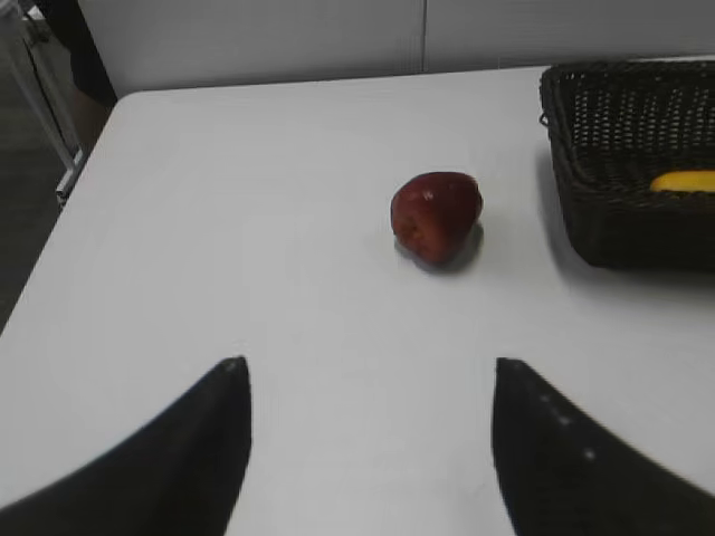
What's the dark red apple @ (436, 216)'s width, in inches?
Approximately 2.6 inches
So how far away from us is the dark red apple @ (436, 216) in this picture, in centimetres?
Approximately 42.6 centimetres
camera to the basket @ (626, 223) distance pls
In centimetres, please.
Approximately 40.5 centimetres
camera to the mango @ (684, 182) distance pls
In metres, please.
Approximately 0.460 metres
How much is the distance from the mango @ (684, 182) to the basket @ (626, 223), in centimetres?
Approximately 10.0 centimetres
